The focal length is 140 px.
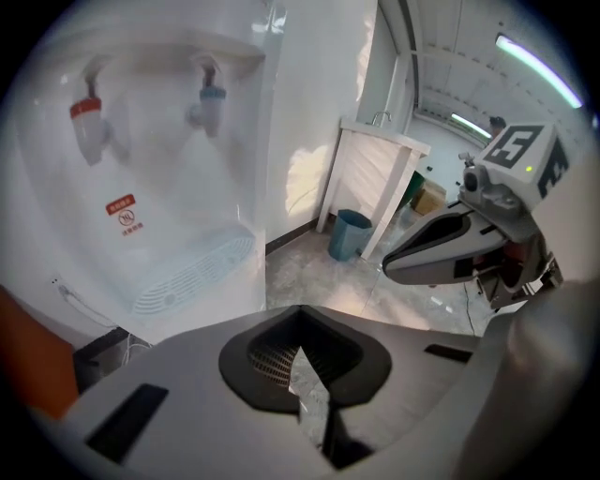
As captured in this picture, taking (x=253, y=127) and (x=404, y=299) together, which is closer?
(x=253, y=127)

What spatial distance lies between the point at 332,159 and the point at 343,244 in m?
0.552

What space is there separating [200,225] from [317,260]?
2.514ft

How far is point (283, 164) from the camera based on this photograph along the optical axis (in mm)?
581

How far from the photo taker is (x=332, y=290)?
28.58 inches

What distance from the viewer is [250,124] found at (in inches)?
5.96

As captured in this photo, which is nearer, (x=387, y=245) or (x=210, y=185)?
(x=210, y=185)

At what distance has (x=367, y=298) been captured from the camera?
0.708 meters

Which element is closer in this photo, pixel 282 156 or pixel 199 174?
pixel 199 174

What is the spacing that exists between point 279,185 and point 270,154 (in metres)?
0.156

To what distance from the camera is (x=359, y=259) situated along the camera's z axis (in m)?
0.955

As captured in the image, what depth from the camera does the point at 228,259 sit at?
22.5 centimetres

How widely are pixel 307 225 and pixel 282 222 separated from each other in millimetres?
289

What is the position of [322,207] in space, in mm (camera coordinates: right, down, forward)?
(184, -235, 1090)

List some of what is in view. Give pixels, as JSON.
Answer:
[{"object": "red tap", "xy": [87, 127]}, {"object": "blue tap", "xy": [208, 104]}]

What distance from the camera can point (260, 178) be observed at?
0.206 meters

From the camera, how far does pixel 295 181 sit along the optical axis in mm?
702

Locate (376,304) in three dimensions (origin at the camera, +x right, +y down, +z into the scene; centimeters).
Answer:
(43.1, 37.2, 68.3)
